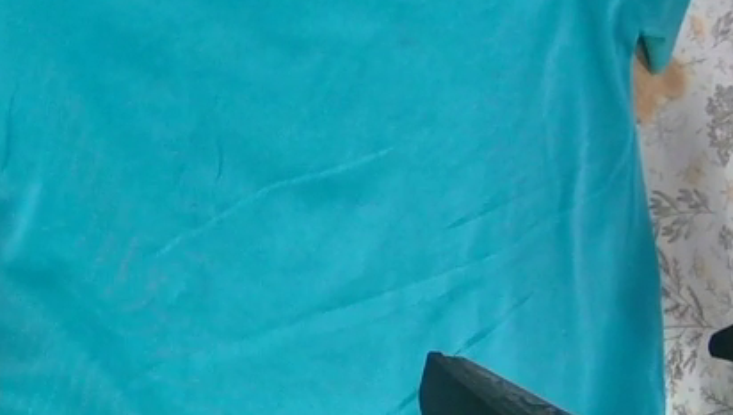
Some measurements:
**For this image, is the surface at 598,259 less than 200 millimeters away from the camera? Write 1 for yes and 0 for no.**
0

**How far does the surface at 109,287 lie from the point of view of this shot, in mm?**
307 millimeters

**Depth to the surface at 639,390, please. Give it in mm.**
503 millimeters

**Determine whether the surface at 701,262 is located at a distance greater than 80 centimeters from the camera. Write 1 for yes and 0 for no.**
0

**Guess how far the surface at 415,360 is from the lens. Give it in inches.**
16.0 inches

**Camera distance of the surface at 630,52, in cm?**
53.0 centimeters

